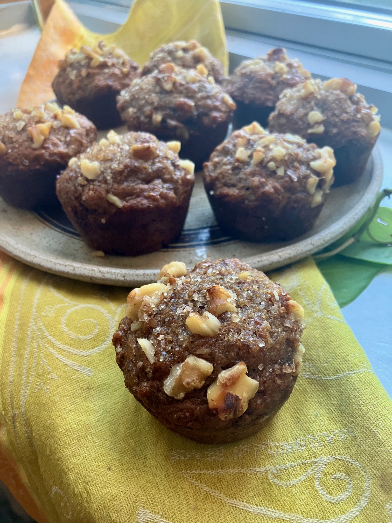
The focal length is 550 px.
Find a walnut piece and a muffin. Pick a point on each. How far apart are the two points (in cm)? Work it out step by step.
Walnut piece: at (231, 391), depth ~ 19.2 cm
Muffin: at (210, 348), depth ~ 19.8 cm
Difference in the image plane ~ 1.6 cm
Depth difference = 19.8 - 19.2 = 0.6 cm
Straight-line distance = sqrt(difference in the image plane**2 + depth difference**2) = sqrt(1.6**2 + 0.6**2) = 1.7 cm
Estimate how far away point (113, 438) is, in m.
0.220
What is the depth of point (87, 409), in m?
0.229
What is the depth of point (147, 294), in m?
0.218
